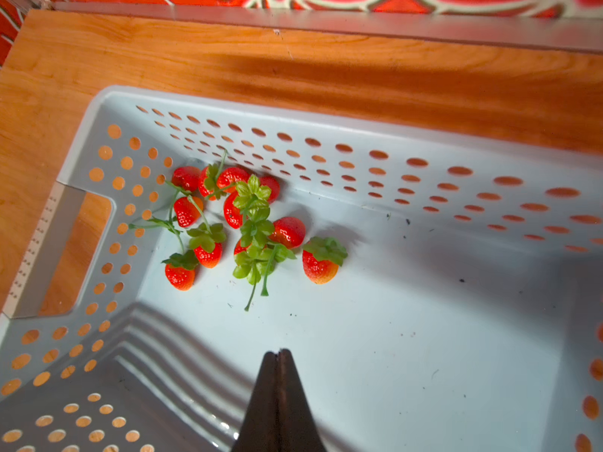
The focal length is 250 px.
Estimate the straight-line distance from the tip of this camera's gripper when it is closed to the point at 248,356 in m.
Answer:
0.10

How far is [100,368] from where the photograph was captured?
19.8 cm

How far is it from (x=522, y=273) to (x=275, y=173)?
153mm

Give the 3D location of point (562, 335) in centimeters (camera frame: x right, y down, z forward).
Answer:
(12.8, 5.1, 13.9)

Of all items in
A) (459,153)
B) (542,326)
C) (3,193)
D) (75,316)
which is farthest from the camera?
(3,193)

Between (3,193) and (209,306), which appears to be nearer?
(209,306)

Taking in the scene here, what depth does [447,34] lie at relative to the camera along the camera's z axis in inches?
8.17

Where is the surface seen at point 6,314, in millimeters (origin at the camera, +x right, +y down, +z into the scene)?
(-182, 51, 141)

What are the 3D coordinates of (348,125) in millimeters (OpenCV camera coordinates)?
(18, -37, 102)

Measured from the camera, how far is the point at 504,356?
14.4cm

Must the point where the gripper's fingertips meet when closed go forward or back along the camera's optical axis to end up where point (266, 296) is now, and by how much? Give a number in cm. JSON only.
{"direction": "forward", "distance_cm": 8.6}

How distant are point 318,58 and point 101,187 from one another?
19.4 cm

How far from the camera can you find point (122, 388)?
0.20 meters

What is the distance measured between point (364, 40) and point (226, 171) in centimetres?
15.0

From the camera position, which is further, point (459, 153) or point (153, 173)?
point (153, 173)

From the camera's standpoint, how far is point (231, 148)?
16.4cm

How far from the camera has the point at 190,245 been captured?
0.18 m

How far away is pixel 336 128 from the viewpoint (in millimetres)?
104

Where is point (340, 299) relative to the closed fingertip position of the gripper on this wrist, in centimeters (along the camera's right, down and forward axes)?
(3.3, -0.4, 7.5)

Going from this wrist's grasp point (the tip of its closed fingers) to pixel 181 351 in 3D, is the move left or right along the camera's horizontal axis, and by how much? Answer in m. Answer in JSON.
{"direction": "left", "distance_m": 0.087}

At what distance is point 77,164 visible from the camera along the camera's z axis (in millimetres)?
149

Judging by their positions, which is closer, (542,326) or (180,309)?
(542,326)

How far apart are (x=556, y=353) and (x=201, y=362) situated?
0.691ft

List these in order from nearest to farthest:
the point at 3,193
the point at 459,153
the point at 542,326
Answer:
1. the point at 459,153
2. the point at 542,326
3. the point at 3,193

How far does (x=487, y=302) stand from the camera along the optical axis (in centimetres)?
15.0

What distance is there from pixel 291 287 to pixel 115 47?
36.3 cm

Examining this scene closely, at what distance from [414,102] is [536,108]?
0.07 metres
